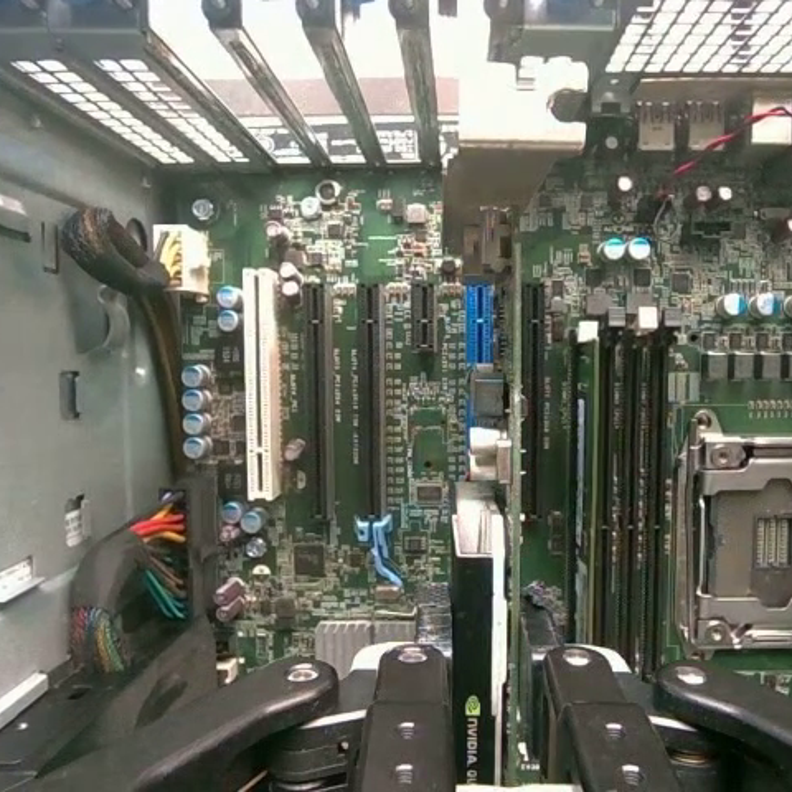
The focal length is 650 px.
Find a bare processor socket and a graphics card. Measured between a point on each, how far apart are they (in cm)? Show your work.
Bare processor socket: pixel (771, 543), depth: about 25.3 cm
Graphics card: pixel (474, 627), depth: about 12.4 cm
Difference across the image: about 12.1 cm
Depth difference = 25.3 - 12.4 = 12.9 cm
Total distance = sqrt(difference across the image^2 + depth difference^2) = sqrt(12.1^2 + 12.9^2) = 17.7 cm
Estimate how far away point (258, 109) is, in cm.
19.2
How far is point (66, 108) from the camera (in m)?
0.18
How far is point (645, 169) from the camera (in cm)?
24.3
